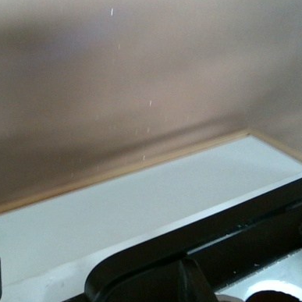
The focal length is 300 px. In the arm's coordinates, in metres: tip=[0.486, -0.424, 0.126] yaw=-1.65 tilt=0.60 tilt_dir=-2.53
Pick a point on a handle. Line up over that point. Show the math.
Handle: at (225, 229)
Spot straight below the gripper: (91, 264)
Offset right in the image ≈ 0.067 m
Offset up in the image ≈ 0.020 m
Image right, in the arm's axes = (cos(yaw), sin(yaw)) = (cos(-1.65), sin(-1.65)) = (-0.079, -0.997)
Image up, in the arm's axes = (-sin(yaw), cos(yaw)) = (0.997, -0.079)
Move = offset right · image right + offset up · image up = 0.067 · (-0.079, -0.997) + 0.020 · (0.997, -0.079) = (0.015, -0.068) m
Goal = tip + move = (0.486, -0.424) + (0.015, -0.068) = (0.501, -0.492) m
Length of the move = √(0.015² + (-0.068)²) = 0.070 m
Lined up before the move (within 0.02 m)? 0.070 ≥ 0.02, so no
